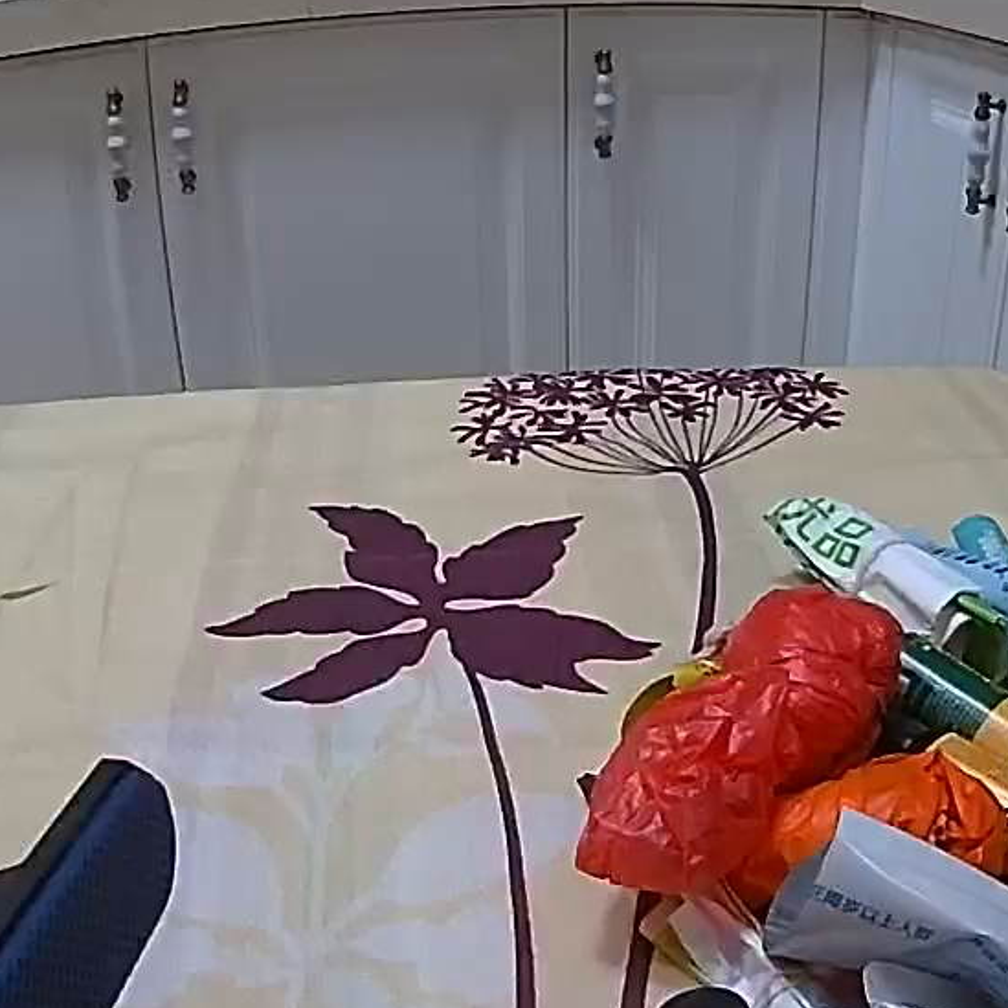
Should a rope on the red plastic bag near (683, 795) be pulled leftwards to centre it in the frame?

yes

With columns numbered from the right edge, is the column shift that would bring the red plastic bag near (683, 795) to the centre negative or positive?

positive

